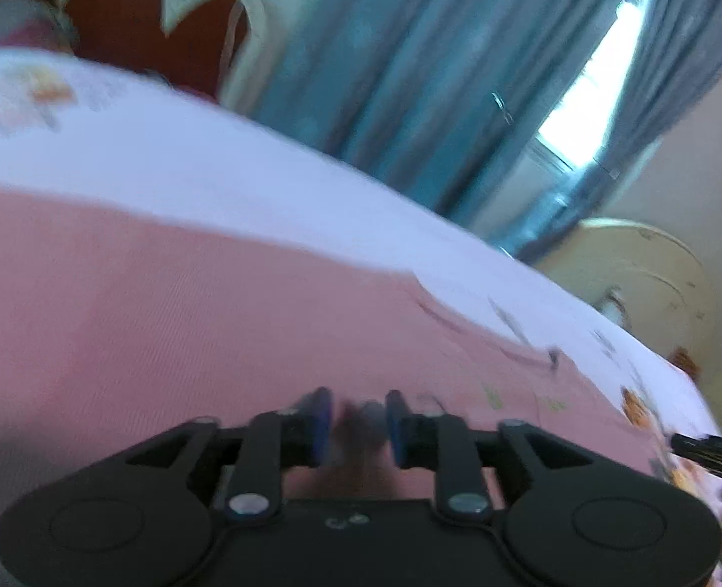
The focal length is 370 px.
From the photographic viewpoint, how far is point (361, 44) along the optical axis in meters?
1.000

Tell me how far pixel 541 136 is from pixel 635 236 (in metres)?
0.648

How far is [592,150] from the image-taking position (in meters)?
1.139

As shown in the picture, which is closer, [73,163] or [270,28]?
[73,163]

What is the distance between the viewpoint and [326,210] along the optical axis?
0.948ft

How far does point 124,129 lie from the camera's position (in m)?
0.233

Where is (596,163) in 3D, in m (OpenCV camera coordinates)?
(0.880, -0.496, 1.129)

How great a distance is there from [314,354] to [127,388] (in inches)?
3.27

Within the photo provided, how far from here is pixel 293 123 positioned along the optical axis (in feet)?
3.776

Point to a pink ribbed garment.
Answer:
(193, 310)

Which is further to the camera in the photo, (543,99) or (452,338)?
(543,99)

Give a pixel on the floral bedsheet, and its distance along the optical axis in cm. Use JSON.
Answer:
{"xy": [218, 169], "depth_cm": 25.5}

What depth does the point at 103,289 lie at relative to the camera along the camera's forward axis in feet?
0.421

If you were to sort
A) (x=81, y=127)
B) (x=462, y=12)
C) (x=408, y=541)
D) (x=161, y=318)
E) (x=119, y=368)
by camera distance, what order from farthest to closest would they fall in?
(x=462, y=12)
(x=81, y=127)
(x=161, y=318)
(x=119, y=368)
(x=408, y=541)

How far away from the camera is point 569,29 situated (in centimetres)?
86.9

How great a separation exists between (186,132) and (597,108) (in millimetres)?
1409

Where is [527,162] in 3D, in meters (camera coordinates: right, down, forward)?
(0.635, -0.506, 1.262)

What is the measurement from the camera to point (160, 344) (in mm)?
127

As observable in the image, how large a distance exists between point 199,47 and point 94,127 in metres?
1.166
